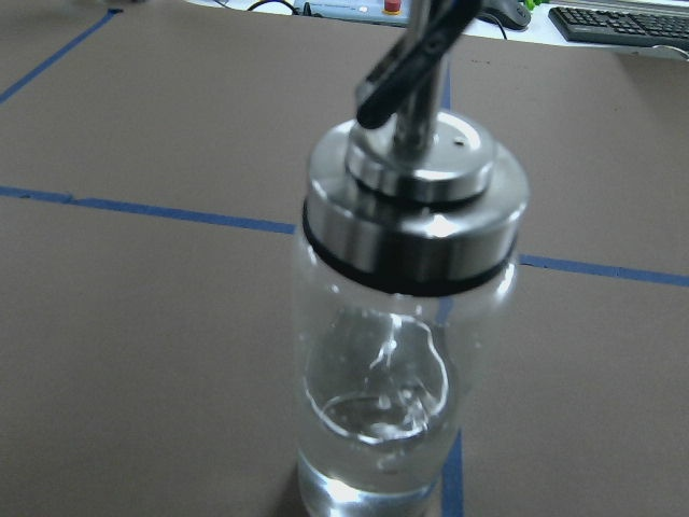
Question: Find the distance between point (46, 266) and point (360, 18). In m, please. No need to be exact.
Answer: 0.71 meters

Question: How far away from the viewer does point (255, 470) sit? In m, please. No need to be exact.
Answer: 0.22 meters

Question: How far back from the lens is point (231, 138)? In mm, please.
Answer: 419 millimeters

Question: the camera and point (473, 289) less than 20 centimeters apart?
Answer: Yes

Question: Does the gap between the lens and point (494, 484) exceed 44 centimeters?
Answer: No

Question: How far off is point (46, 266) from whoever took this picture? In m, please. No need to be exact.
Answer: 0.30 meters

